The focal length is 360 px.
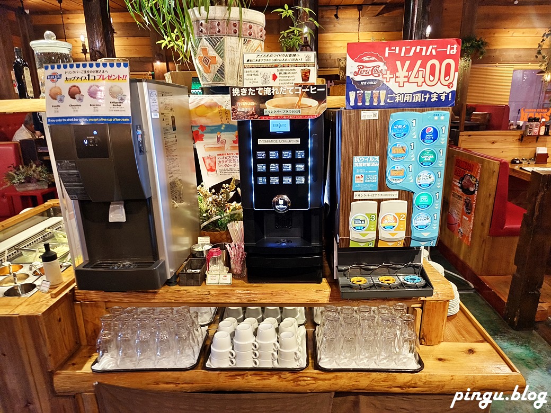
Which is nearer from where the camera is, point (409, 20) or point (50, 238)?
point (50, 238)

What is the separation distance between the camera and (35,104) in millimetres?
1288

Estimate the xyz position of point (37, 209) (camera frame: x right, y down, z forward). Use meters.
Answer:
(-1.75, 0.03, 2.65)

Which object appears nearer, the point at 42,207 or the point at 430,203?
the point at 430,203

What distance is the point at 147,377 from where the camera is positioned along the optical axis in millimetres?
1429

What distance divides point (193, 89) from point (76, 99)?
0.83 meters

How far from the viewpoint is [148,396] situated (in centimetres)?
143

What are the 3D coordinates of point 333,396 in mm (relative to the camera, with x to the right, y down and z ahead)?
(232, 759, 1435)

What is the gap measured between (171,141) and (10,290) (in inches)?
38.9

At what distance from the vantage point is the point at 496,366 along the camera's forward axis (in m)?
1.41

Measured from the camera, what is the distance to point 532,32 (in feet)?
18.5

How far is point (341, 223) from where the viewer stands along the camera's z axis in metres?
1.34

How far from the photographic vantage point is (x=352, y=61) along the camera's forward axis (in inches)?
46.6

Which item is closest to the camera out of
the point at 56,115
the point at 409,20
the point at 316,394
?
the point at 56,115

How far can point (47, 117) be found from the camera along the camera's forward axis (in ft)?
3.84

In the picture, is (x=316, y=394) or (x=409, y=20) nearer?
(x=316, y=394)

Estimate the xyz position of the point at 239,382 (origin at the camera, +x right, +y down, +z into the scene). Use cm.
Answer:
(-14, 69, 141)

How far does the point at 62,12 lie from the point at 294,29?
18.0ft

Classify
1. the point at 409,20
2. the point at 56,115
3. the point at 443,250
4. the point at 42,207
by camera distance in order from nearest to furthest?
the point at 56,115
the point at 42,207
the point at 409,20
the point at 443,250

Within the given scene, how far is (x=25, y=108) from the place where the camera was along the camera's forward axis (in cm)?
131

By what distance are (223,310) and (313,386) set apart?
0.61 meters

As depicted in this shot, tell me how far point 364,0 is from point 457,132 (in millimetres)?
2359

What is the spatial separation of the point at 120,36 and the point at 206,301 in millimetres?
5880
